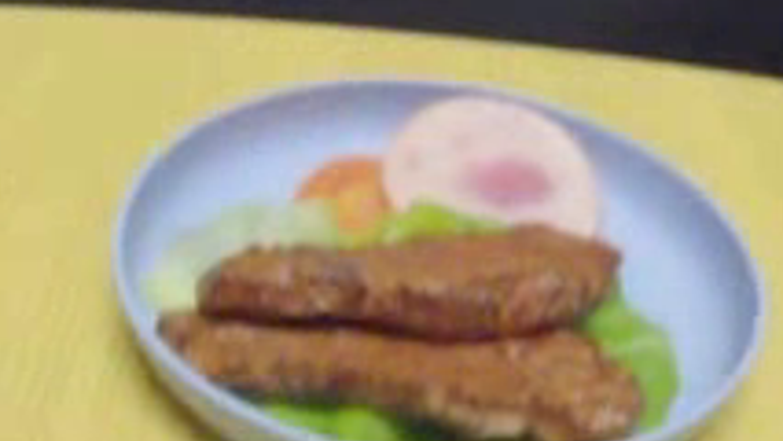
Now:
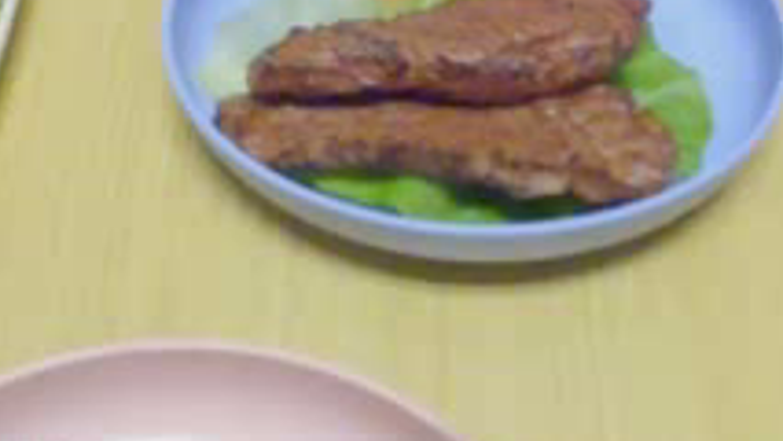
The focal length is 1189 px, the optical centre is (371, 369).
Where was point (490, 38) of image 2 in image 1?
[456, 271]
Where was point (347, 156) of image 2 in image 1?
[293, 380]
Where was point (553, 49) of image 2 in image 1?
[520, 287]
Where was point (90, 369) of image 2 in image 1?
out of view
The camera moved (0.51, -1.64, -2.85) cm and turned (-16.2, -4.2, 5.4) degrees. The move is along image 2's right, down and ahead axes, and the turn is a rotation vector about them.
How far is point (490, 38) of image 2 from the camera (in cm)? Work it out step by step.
Same point in image 1: (456, 271)
Lens distortion: too large to triangulate
Estimated depth ≈ 34.8 cm
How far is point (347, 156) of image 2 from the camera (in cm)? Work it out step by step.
Same point in image 1: (293, 380)
Lens distortion: too large to triangulate
Estimated depth ≈ 33.9 cm
